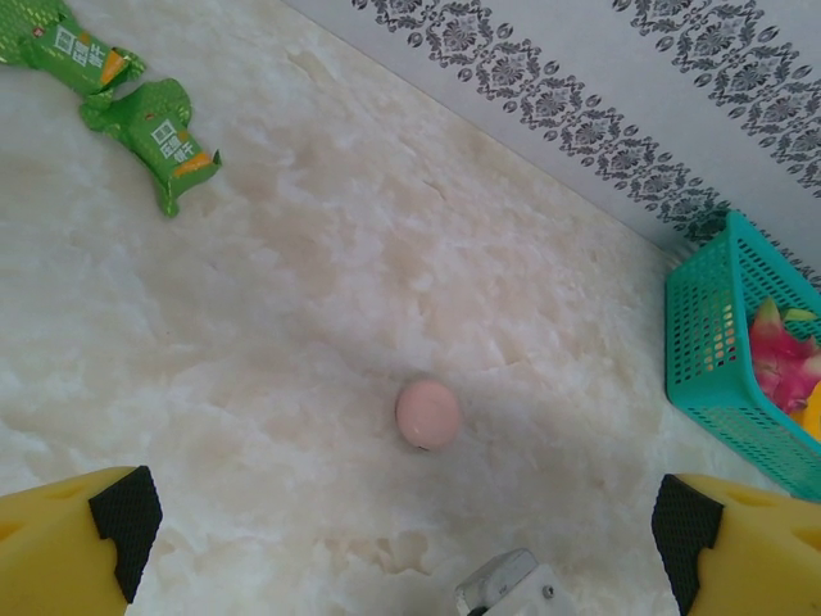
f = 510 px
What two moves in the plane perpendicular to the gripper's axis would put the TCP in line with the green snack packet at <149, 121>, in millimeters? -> left 162; up 42
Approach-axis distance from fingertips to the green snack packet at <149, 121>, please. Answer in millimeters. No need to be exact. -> 266
